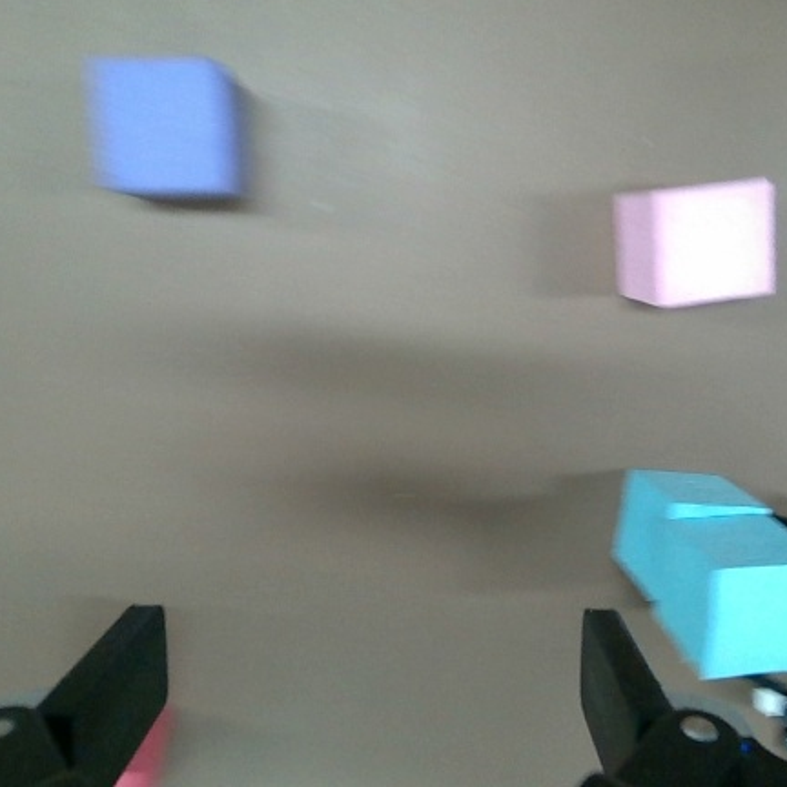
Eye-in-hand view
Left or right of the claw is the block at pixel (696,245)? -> right
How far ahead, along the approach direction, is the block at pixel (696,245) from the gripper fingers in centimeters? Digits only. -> 21.7
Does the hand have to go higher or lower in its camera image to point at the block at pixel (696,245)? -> up
